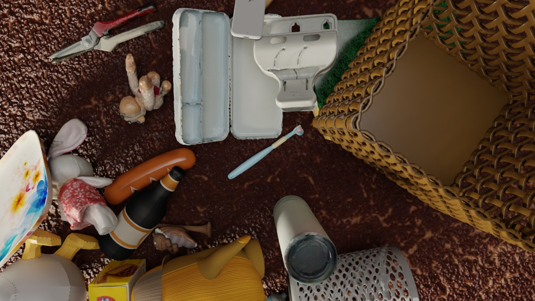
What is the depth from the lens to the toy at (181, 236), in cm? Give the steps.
Edge pixels: (152, 237), (211, 235)
Real span across the line of sight ≈ 9.9 cm
Apparent span = sqrt((211 - 152)^2 + (237 - 235)^2) = 59 px
Focal length ≈ 380 px
Depth = focal length * real span / apparent span = 380 * 9.9 / 59 = 63.8 cm
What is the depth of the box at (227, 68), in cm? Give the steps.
Edge pixels: (209, 10), (209, 142)
Real span across the line of sight ≈ 21.2 cm
Apparent span = 142 - 10 = 132 px
Depth = focal length * real span / apparent span = 380 * 21.2 / 132 = 61.0 cm
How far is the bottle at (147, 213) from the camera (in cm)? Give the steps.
Edge pixels: (179, 167), (107, 257)
Real span across the line of sight ≈ 18.7 cm
Apparent span = sqrt((179 - 107)^2 + (257 - 167)^2) = 115 px
Depth = focal length * real span / apparent span = 380 * 18.7 / 115 = 61.8 cm
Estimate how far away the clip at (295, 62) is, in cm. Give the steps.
Edge pixels: (295, 16), (295, 111)
Real span across the line of sight ≈ 14.0 cm
Apparent span = 111 - 16 = 95 px
Depth = focal length * real span / apparent span = 380 * 14.0 / 95 = 56.0 cm
